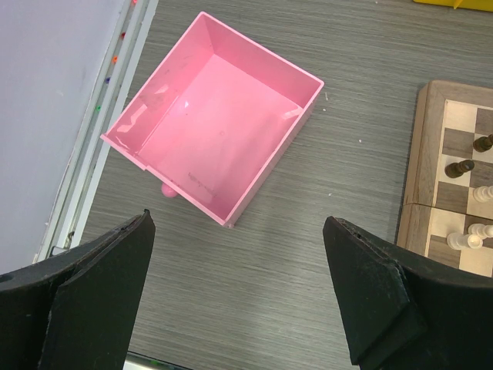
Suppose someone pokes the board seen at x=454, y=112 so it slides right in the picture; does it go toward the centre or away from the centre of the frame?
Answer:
away from the centre
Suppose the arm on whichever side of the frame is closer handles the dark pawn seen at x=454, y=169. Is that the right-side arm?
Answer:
yes
